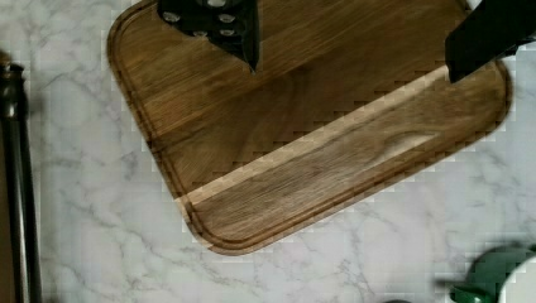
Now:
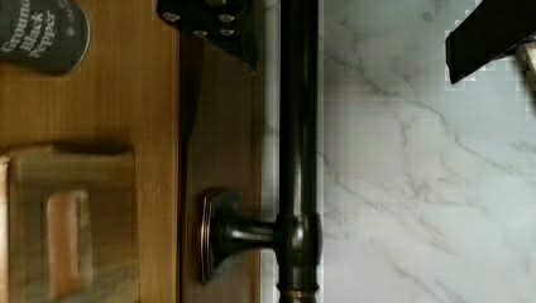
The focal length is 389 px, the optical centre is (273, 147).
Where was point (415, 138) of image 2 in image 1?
[128, 251]
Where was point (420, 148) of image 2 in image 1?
[131, 257]
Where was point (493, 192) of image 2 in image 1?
[173, 278]
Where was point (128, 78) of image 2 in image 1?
out of view
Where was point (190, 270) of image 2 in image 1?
out of view
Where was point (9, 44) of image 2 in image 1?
out of view
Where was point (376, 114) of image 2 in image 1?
[104, 238]
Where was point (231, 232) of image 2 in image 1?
out of view
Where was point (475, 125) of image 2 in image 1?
[160, 239]
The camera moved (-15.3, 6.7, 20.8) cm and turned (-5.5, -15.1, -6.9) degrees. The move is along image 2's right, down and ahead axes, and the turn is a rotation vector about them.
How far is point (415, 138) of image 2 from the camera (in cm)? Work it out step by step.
Same point in image 1: (128, 251)
Lens distortion: small
Without the rotation = (128, 251) rotated by (5.5, 15.1, 6.9) degrees = (230, 196)
Parallax in x = 230 − 415 = -185 px
Pixels from centre = 230 − 273 = -43 px
Depth = (focal length × move right − pixels from centre × move ahead) ÷ parallax = (389 × (-15.3) − (-43) × 20.8) ÷ (-185) = (-5951.7 − (-894.4)) ÷ (-185) = -5057.3 ÷ (-185) = 27.3 cm
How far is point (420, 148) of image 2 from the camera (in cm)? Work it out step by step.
Same point in image 1: (131, 257)
Lens distortion: small
Without the rotation = (131, 257) rotated by (5.5, 15.1, 6.9) degrees = (232, 202)
Parallax in x = 232 − 420 = -188 px
Pixels from centre = 232 − 273 = -41 px
Depth = (focal length × move right − pixels from centre × move ahead) ÷ parallax = (389 × (-15.3) − (-41) × 20.8) ÷ (-188) = (-5951.7 − (-852.8)) ÷ (-188) = -5098.9 ÷ (-188) = 27.1 cm
